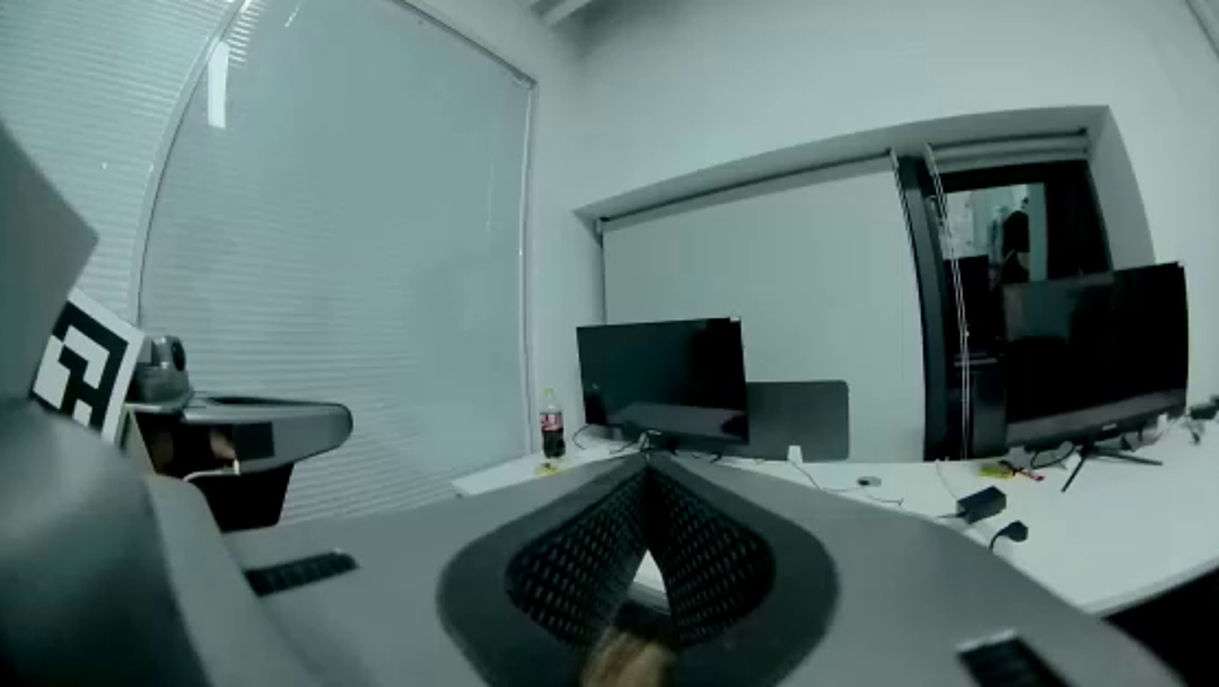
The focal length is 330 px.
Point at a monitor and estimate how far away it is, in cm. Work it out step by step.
Position in the image: (661, 378)
Edges: (659, 324), (667, 438)
Size in the image = √((667 - 659)² + (438 - 324)²) = 114 px
Physical size ≈ 37.1 cm
Depth = focal length × physical size / size in the image = 330 × 37.1 / 114 = 107.4 cm
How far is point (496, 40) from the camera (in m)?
1.239
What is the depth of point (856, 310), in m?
1.024
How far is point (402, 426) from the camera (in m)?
0.832
